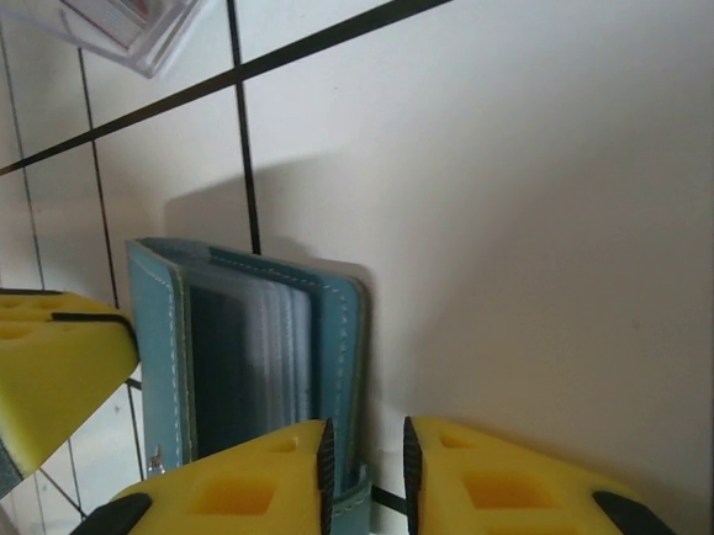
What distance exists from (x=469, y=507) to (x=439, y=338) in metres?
0.035

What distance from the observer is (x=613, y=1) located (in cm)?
6.4

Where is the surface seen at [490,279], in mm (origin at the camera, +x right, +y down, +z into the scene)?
(23, 2, 83)

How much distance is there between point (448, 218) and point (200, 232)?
0.281 ft

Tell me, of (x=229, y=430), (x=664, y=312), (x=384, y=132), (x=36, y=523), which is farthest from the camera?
(x=36, y=523)

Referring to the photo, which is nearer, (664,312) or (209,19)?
(664,312)

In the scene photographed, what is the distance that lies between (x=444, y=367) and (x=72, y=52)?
192mm

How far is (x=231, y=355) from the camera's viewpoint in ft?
0.388

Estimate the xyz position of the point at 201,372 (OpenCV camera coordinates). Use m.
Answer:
(-0.039, 0.027, 0.123)

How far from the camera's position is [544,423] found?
80 millimetres

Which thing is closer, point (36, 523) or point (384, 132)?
point (384, 132)

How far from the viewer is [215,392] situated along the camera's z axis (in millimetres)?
123

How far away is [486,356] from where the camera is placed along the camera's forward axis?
0.086m

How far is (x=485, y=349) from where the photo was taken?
0.282 ft

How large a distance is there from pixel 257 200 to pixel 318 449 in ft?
0.219

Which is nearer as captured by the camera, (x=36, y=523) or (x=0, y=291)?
(x=0, y=291)

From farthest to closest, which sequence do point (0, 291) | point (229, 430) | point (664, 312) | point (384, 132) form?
point (0, 291), point (229, 430), point (384, 132), point (664, 312)

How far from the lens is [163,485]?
67 millimetres

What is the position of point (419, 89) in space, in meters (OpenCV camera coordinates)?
(0.011, -0.032, 0.087)

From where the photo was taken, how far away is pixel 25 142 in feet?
0.814

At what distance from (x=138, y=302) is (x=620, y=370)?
0.376 feet

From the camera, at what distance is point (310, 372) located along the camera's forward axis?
10.8 centimetres
